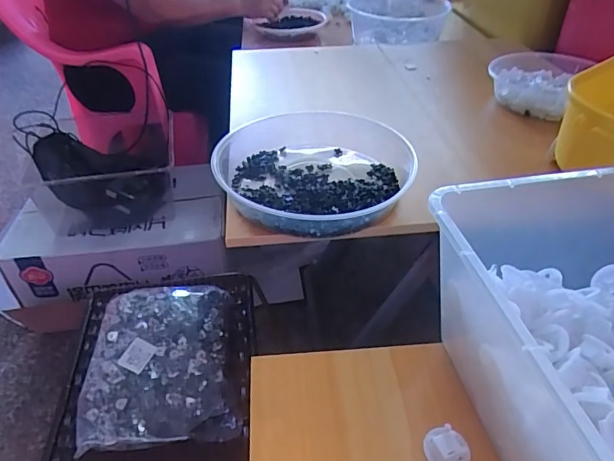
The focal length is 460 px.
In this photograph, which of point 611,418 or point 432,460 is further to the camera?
point 432,460

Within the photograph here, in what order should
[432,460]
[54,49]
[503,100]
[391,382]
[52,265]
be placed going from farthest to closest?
[54,49], [52,265], [503,100], [391,382], [432,460]

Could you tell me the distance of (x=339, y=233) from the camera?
19.22 inches

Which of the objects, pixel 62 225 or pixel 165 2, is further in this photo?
pixel 165 2

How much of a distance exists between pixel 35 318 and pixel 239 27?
1.142 meters

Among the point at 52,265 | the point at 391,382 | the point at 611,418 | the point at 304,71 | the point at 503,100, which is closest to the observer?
the point at 611,418

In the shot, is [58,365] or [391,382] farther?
[58,365]

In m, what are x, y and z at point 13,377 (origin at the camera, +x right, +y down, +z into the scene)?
(-0.653, 0.327, 1.029)

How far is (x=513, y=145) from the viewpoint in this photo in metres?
0.802

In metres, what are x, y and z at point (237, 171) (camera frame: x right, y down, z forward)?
(-0.088, -0.074, 0.586)

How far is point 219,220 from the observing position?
41.43 inches

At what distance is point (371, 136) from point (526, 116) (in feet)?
1.215

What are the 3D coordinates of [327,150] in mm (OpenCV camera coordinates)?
(29, -112, 652)

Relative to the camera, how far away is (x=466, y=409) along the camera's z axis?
38.3 centimetres

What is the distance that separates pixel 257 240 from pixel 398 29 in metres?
1.333

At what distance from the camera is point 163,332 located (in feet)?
1.963

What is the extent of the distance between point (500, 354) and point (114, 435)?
0.414 meters

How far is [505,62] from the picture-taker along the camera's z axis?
3.194 feet

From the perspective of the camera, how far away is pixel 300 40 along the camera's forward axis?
1.483 m

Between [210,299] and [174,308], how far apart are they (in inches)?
2.04

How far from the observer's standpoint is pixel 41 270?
3.348ft

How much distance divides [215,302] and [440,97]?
0.614m

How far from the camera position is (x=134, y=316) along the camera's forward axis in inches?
24.27
